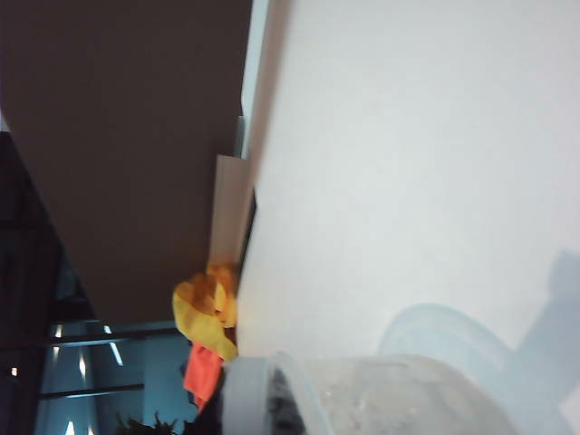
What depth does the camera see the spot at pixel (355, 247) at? 27.0 centimeters
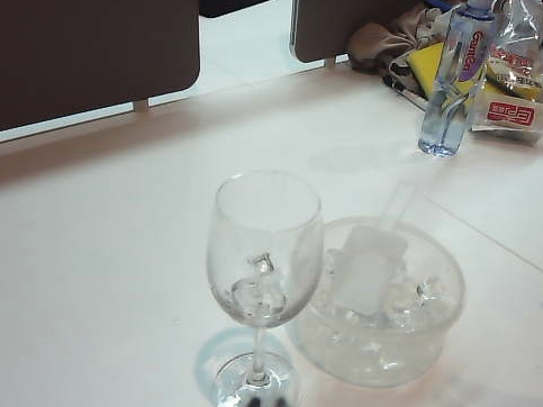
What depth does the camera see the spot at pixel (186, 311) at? 49.6 centimeters
